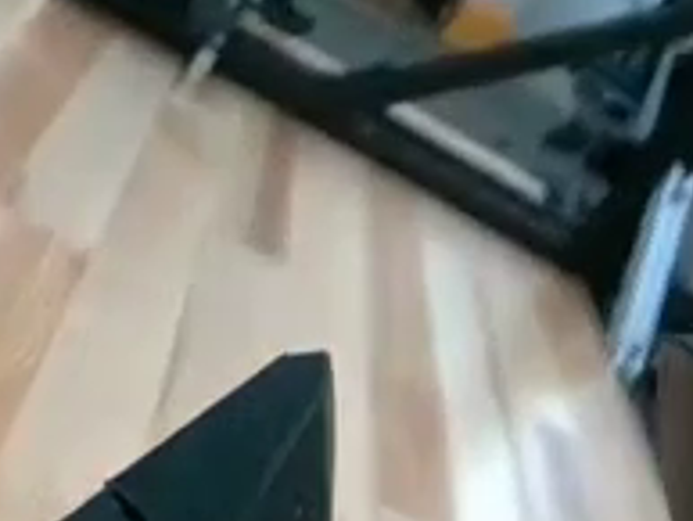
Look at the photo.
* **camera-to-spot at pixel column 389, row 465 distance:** 49.9 cm
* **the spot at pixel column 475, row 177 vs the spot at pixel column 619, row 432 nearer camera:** the spot at pixel column 619, row 432
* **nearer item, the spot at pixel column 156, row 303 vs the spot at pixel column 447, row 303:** the spot at pixel column 156, row 303
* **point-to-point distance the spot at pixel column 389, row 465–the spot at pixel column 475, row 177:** 36.9 cm
